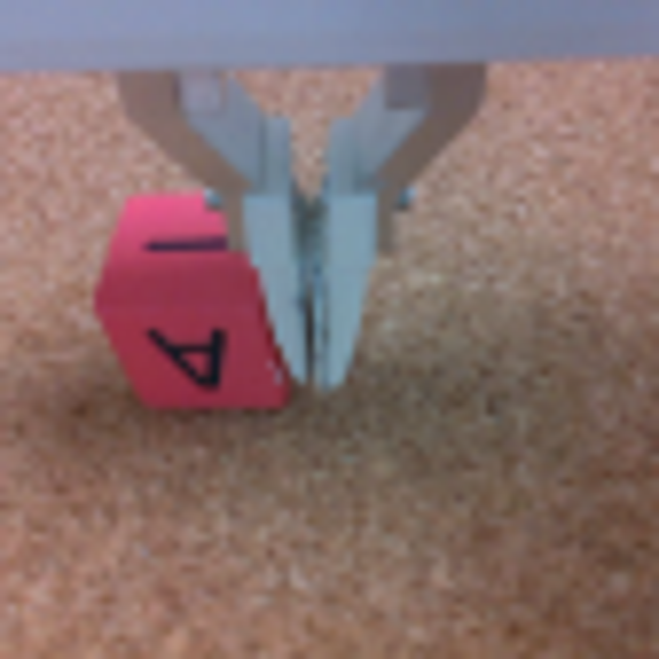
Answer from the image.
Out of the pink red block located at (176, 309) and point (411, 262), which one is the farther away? I think point (411, 262).
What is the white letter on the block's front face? The letter on the front face is an A, but it is black, not white.
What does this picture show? A gripper with two metallic jaws is positioned next to a pinkish-red block with black markings on a speckled brown surface.
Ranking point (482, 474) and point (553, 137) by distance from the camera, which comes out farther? Probably point (553, 137).
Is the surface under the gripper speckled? Yes, the surface is brown and speckled, like cork.
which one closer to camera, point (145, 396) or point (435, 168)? Closer: point (145, 396)
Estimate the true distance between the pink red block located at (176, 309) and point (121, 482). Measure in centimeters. It's about 4.6 centimetres.
